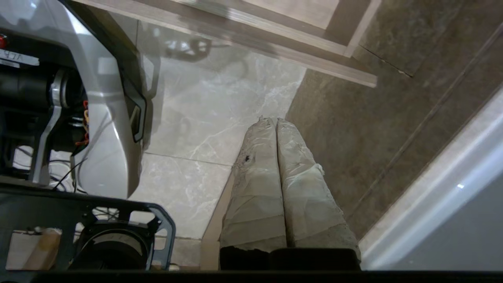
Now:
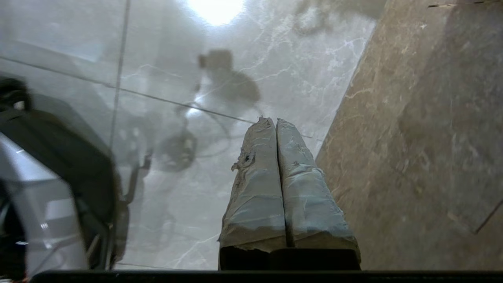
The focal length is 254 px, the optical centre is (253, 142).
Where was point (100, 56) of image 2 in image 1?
out of view
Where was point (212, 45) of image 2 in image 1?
out of view
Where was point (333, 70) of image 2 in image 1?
out of view
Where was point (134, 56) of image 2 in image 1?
out of view
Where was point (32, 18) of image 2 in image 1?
out of view
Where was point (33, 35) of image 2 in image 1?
out of view
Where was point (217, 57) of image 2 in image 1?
out of view
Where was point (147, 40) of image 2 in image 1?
out of view
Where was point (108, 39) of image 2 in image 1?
out of view
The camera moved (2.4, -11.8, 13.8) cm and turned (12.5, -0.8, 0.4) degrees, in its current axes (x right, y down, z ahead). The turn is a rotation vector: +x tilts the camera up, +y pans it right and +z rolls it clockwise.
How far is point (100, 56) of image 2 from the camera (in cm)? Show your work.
Match in image 1: out of view, so can't triangulate
Estimated depth ≈ 58.5 cm
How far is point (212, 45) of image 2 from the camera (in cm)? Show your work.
Match in image 1: out of view, so can't triangulate
Estimated depth ≈ 60.0 cm
